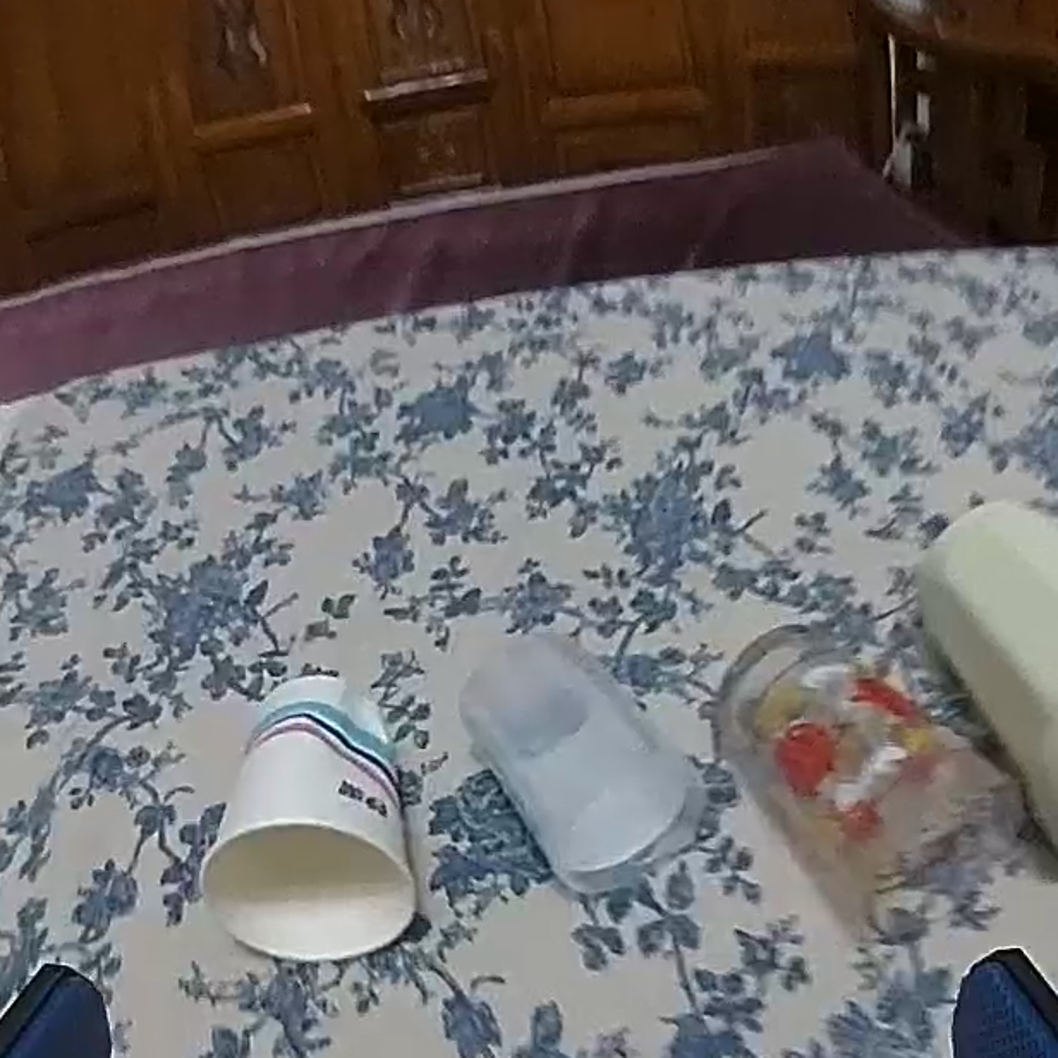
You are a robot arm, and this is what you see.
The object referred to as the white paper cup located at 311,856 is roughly 9.8 centimetres long.
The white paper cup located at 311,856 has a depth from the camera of 33.4 centimetres.
